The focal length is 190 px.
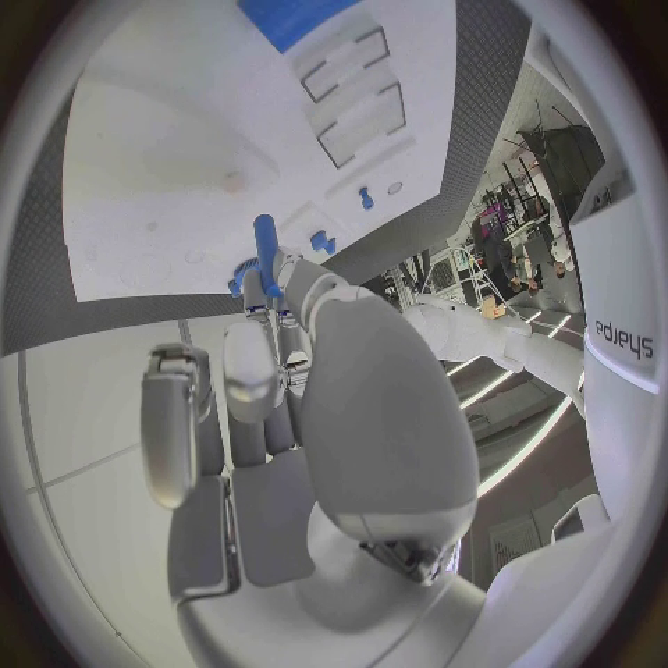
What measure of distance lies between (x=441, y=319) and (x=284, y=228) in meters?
0.312

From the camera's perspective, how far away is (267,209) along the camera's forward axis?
6.99 inches

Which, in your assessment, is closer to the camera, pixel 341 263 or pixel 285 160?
pixel 285 160

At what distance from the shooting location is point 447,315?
1.097 feet

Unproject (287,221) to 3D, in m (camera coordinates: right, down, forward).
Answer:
(-0.048, -0.108, 0.210)

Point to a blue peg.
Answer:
[265, 247]

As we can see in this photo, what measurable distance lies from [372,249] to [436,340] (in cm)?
22.4

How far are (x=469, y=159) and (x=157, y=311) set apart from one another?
53.5 centimetres

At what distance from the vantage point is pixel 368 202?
0.632 ft

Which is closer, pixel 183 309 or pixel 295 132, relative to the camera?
pixel 295 132

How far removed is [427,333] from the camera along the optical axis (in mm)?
321

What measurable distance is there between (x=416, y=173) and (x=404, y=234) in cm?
21.7

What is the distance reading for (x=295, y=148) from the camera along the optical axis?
12.3 centimetres

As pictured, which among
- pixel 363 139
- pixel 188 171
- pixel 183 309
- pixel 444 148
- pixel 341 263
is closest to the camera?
pixel 188 171

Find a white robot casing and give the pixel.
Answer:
(624,333)

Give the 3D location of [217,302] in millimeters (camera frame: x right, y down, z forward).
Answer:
(-215, -48, 331)

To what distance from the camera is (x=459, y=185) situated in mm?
254

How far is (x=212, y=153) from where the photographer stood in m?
0.093

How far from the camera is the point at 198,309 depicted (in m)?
0.316
